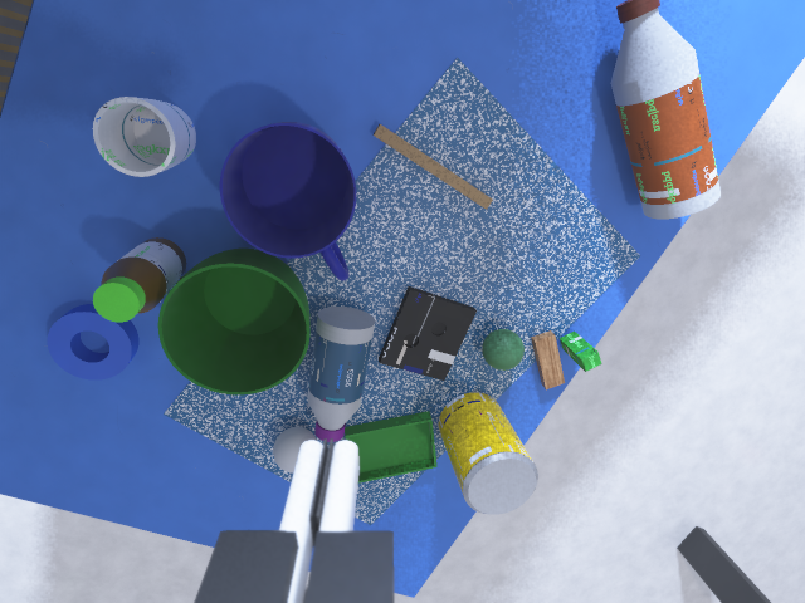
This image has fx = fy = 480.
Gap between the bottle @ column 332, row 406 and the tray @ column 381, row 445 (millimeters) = 13
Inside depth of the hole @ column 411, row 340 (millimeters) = 5
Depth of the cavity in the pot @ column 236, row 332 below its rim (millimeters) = 83
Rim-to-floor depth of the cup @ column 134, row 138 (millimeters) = 63
